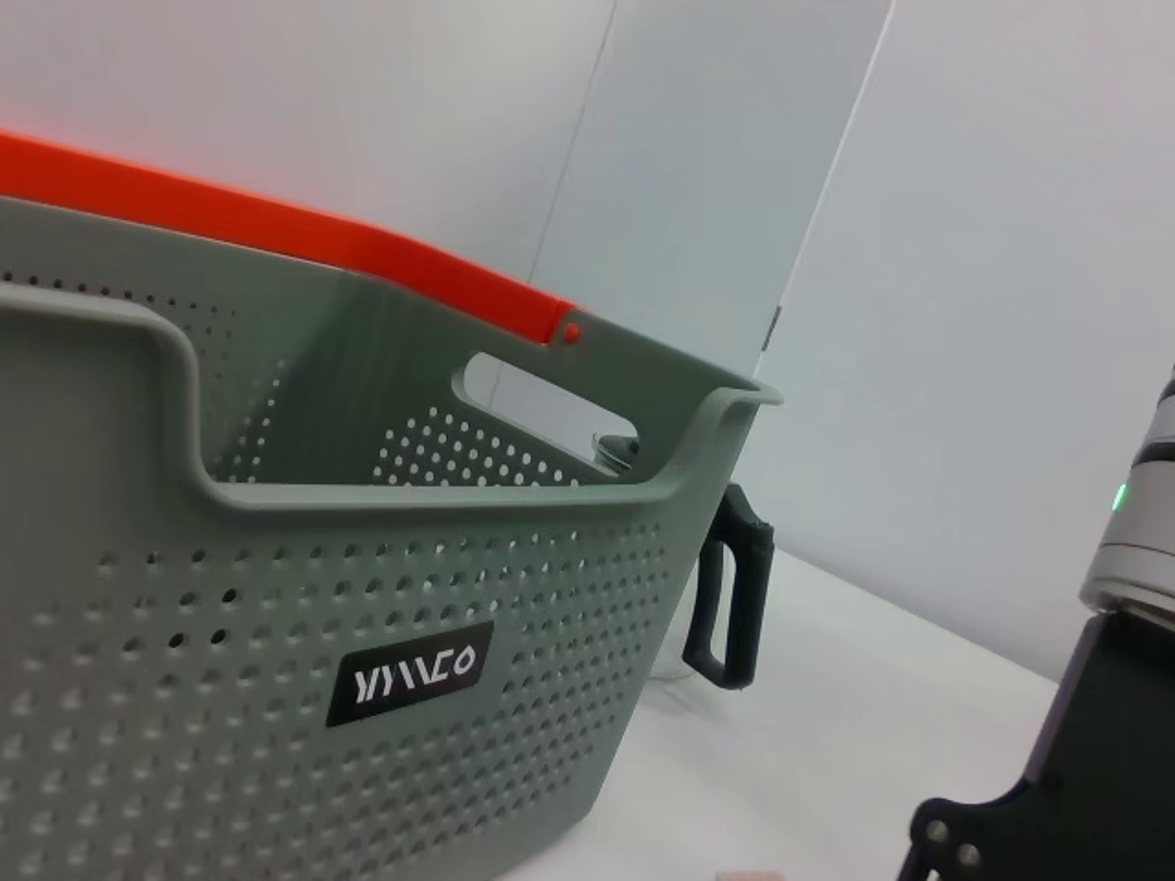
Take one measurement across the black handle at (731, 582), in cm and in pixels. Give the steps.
Real span ≈ 10.1 cm
Edge pixels: (715, 683), (745, 500)
Apparent span = √((745 − 715)² + (683 − 500)²) = 185 px
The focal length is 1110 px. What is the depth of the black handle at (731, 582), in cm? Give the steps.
Depth = focal length × real span / apparent span = 1110 × 10.1 / 185 = 60.6 cm
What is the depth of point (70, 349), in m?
0.200
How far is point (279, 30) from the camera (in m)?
0.499
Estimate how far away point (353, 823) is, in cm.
31.8
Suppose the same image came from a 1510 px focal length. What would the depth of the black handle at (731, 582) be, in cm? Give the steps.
Depth = focal length × real span / apparent span = 1510 × 10.1 / 185 = 82.4 cm
